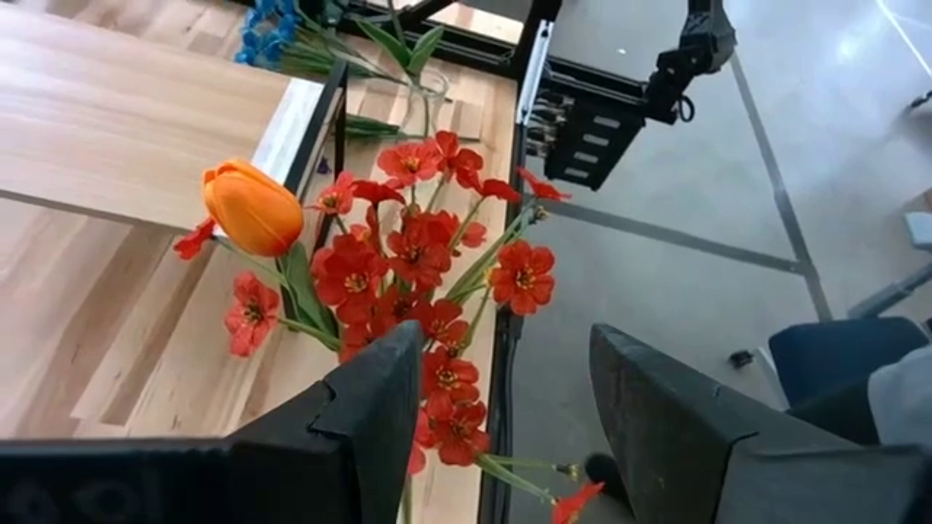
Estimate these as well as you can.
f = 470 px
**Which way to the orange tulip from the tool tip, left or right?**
left

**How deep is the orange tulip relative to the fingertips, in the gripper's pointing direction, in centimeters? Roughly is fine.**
approximately 9 cm

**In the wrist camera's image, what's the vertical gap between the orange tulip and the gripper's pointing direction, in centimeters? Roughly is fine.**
up 1 cm

